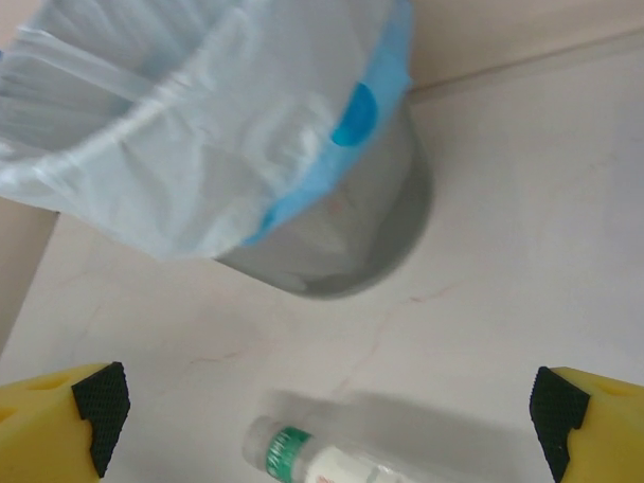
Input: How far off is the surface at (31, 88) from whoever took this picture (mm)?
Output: The camera sees the surface at (31, 88) at a depth of 298 mm.
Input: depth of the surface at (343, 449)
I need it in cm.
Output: The range from the camera to the surface at (343, 449) is 29.6 cm.
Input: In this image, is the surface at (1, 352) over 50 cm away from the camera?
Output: Yep.
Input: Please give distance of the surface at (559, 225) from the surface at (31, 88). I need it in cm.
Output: The surface at (31, 88) lies at a distance from the surface at (559, 225) of about 42.2 cm.
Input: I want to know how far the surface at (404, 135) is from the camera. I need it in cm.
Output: From the lens, the surface at (404, 135) is about 35.8 cm away.
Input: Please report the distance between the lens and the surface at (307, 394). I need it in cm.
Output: From where the picture was taken, the surface at (307, 394) is about 38.5 cm away.
